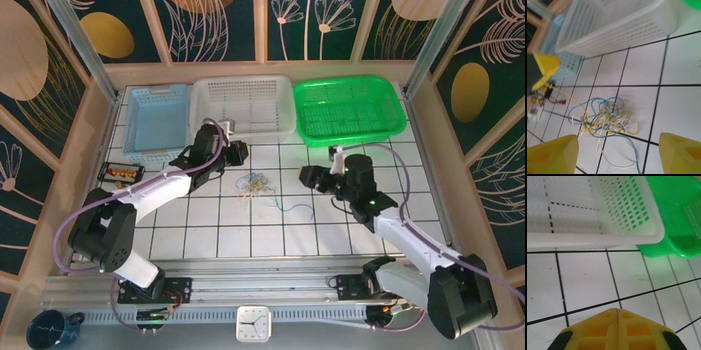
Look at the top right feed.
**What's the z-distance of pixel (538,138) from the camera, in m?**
around 0.515m

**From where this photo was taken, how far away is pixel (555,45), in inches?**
around 16.2in

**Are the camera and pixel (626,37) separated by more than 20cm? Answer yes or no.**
yes

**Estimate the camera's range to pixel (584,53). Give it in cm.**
around 41.6cm

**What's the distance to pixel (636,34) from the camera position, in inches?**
around 11.0in

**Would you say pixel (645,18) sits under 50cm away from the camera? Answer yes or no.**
yes

